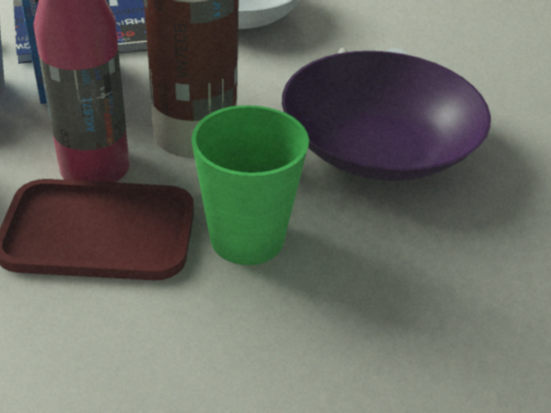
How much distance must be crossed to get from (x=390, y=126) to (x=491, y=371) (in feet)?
0.905

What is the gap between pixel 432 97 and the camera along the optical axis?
0.746 m

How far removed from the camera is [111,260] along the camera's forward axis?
1.956ft

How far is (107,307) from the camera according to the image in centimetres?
56.6

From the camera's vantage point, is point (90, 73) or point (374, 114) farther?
point (374, 114)

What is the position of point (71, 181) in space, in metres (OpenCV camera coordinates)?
(-0.168, -0.021, 0.651)

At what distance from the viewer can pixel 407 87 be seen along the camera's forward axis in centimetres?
75.7

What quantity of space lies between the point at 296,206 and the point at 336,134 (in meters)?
0.103

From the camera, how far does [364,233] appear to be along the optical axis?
25.04 inches

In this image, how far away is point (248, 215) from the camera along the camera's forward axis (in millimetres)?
559

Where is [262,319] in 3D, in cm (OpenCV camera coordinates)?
(-0.9, 8.1, 56.4)

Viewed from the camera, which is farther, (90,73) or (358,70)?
(358,70)

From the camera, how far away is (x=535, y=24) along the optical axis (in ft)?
2.979

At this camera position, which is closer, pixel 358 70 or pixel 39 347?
pixel 39 347

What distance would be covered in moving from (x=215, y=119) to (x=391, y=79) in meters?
0.244

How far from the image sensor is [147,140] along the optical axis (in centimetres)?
71.4

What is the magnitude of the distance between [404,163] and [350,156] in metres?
0.048
